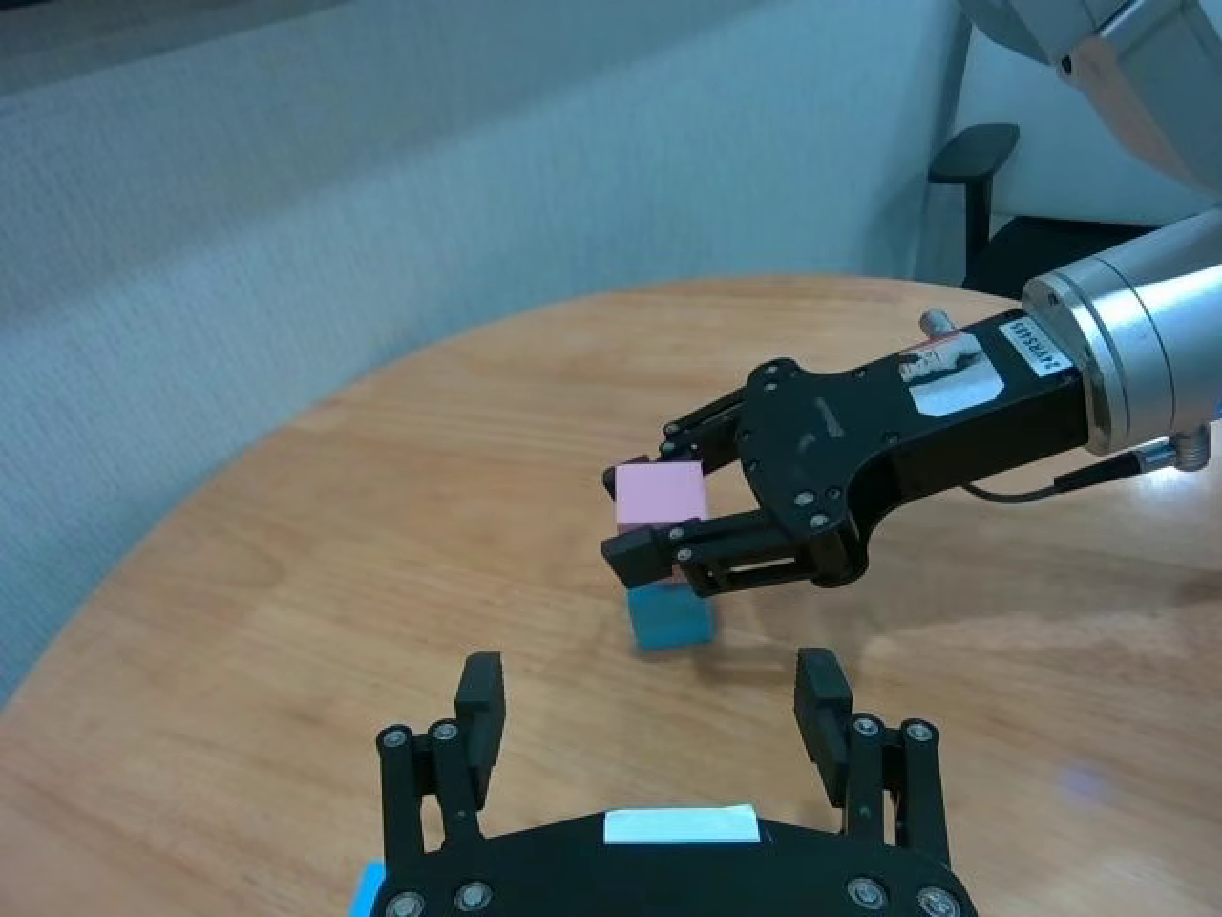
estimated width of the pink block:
3.1 centimetres
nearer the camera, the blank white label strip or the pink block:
the blank white label strip
